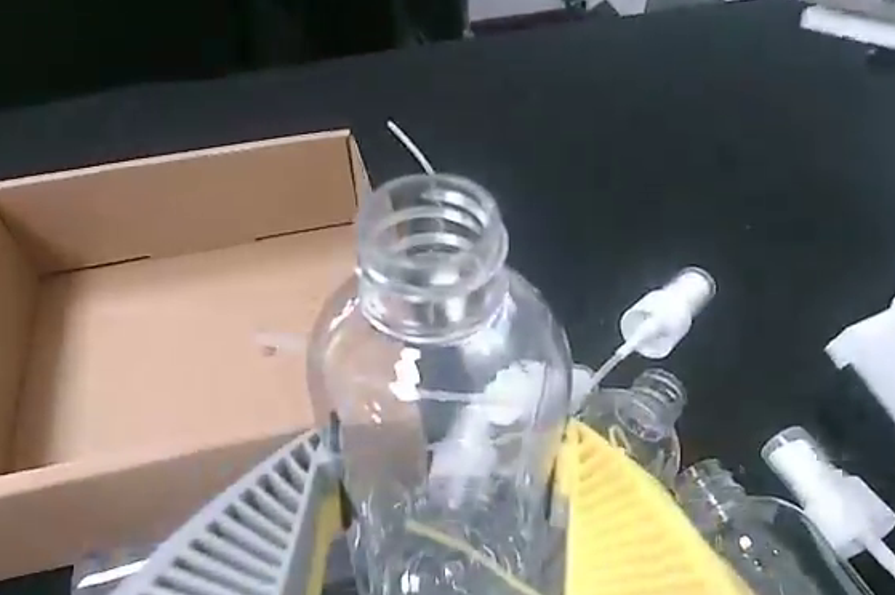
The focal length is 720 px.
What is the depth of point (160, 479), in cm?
28.6
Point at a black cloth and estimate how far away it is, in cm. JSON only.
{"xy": [726, 139], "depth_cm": 46.3}
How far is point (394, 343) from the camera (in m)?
0.10
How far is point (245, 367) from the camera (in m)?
0.38
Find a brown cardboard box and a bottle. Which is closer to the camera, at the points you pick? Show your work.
Brown cardboard box: pixel (114, 387), depth ≈ 38.5 cm
Bottle: pixel (442, 360), depth ≈ 10.3 cm
Comparison: 10.3 < 38.5
Closer to the camera: bottle
